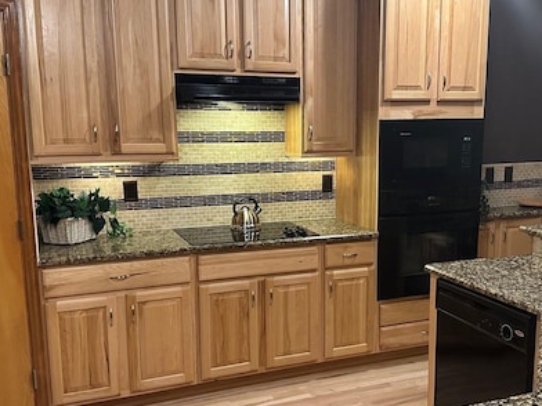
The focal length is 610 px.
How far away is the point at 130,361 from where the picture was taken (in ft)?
10.9

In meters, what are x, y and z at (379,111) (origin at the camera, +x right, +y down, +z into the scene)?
(0.65, -0.55, 3.66)

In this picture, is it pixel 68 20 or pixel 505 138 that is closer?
pixel 68 20

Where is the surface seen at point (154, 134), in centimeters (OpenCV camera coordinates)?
(-64, -37, 346)

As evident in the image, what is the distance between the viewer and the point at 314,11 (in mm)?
3706

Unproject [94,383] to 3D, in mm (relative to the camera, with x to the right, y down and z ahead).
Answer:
(-922, 950, 3268)

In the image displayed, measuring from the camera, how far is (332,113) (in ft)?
12.5

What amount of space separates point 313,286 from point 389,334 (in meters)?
0.64

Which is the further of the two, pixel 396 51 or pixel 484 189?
pixel 484 189

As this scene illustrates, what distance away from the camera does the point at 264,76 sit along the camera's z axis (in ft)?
11.8

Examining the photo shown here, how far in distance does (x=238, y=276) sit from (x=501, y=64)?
2665 mm

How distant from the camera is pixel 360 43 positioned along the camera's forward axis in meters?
3.82

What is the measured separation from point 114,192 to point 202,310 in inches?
36.3

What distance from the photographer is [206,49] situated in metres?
3.50

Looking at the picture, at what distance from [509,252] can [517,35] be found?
1666mm

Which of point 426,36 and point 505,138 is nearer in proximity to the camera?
point 426,36

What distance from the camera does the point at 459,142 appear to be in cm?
385

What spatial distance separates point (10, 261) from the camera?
291 cm

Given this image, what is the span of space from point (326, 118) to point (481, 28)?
1.14 metres

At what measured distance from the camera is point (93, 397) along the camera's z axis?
3.28 meters

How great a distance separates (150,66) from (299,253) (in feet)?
4.34
